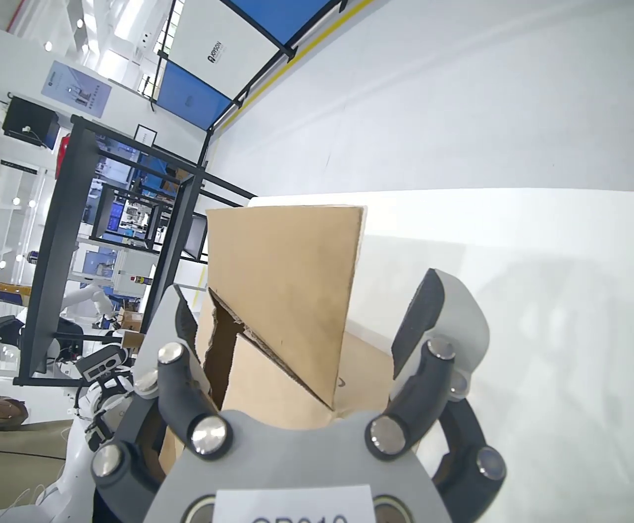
[INFO] farther target (the spot at pixel column 537, row 310, the spot at pixel column 503, row 37): The spot at pixel column 503, row 37.
[INFO] closest between the spot at pixel column 428, row 13 and the spot at pixel column 498, row 465: The spot at pixel column 498, row 465.
[INFO] camera depth of the spot at pixel column 273, row 53: 2.375 meters.
[INFO] camera distance the spot at pixel column 203, row 19 minus the spot at pixel column 304, row 415: 1.970 meters.
[INFO] Euclidean distance the spot at pixel column 304, row 415 to the spot at pixel column 503, row 37: 1.395 meters.
